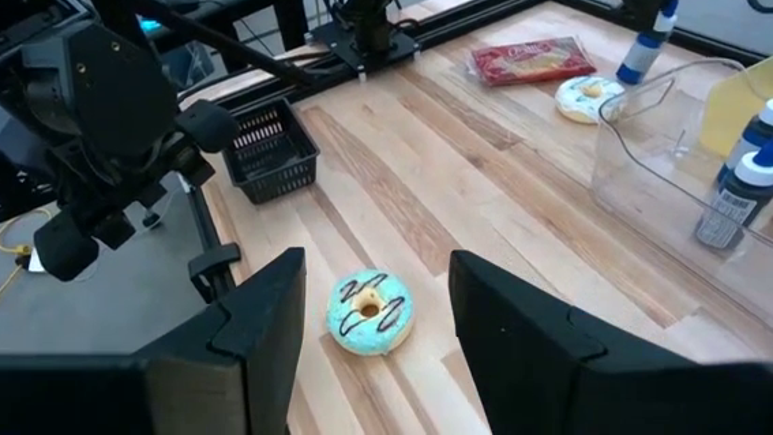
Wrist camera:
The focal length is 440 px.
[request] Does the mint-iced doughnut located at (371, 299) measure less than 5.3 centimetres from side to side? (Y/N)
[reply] N.
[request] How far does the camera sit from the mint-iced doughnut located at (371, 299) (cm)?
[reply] 41.5 centimetres.
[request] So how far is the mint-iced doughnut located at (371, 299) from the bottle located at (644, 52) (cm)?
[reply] 47.8 centimetres.
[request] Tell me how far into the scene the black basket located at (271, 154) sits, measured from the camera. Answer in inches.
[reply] 25.1 inches.
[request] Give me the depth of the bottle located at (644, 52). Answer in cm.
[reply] 56.1 centimetres.
